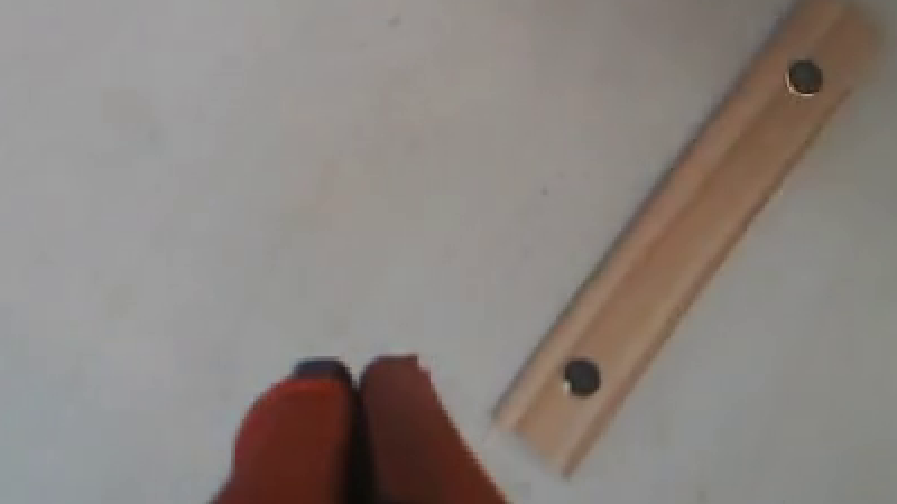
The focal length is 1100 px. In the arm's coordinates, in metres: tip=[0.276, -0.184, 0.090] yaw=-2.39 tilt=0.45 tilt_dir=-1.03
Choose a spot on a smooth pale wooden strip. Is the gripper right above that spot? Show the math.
Smooth pale wooden strip: pixel (682, 234)
Where the gripper would land: (303, 343)
Gap right in the picture: about 0.077 m
Gap up in the picture: about 0.022 m
Picture right, in the arm's axes = (cos(yaw), sin(yaw)) = (cos(-2.39), sin(-2.39)) = (-0.731, -0.683)
Picture up, in the arm's axes = (-sin(yaw), cos(yaw)) = (0.683, -0.731)
Move = gap right * picture right + gap up * picture up = 0.077 * (-0.731, -0.683) + 0.022 * (0.683, -0.731) = (-0.041, -0.069) m
Goal = tip + move = (0.276, -0.184) + (-0.041, -0.069) = (0.235, -0.253) m
Distance to move = sqrt((-0.041)^2 + (-0.069)^2) = 0.080 m
Lined up (within 0.02 m)? 0.080 >= 0.02, so no
